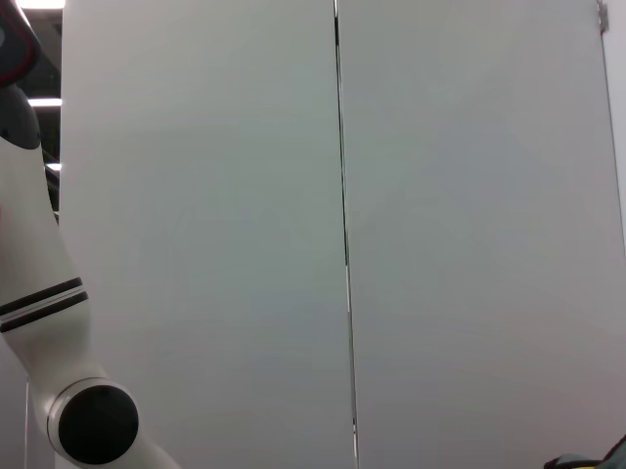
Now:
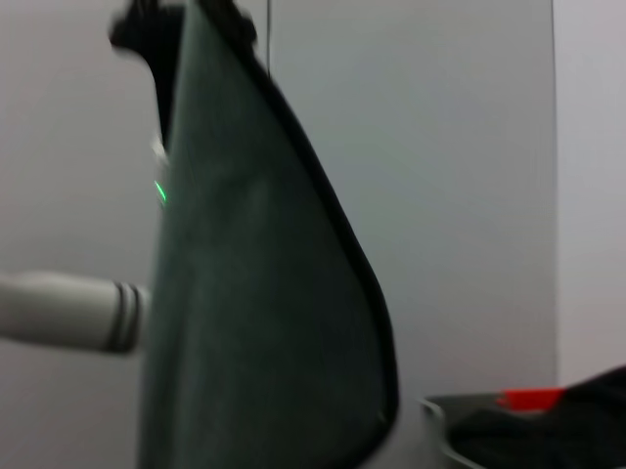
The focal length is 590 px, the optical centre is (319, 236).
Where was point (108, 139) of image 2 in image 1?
[206, 230]
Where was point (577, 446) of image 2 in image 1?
out of view
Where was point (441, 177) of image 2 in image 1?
[510, 248]
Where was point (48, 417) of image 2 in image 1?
out of view
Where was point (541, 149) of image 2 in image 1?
[607, 216]
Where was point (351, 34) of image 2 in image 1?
[418, 120]
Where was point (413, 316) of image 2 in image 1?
[490, 382]
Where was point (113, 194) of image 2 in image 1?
[212, 279]
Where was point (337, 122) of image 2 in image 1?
[409, 202]
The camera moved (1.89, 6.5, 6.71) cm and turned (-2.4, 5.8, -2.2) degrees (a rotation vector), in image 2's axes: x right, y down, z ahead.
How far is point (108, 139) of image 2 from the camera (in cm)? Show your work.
Same point in image 1: (206, 230)
Lens distortion: small
With the camera's turn undone = (206, 230) rotated by (2.4, -5.8, 2.2) degrees = (143, 199)
Parallax in y = 199 - 139 = 60 px
Pixels from centre = 199 - 236 = -37 px
Depth = (focal length × move down - pixels from centre × move ahead) / parallax = (590 × 6.5 - (-37) × 6.71) / 60 = (3835 - (-248.27)) / 60 = 4083.27 / 60 = 68.1 cm
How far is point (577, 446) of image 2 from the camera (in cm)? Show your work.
Same point in image 1: out of view, so can't triangulate
Depth ≈ 45.4 cm
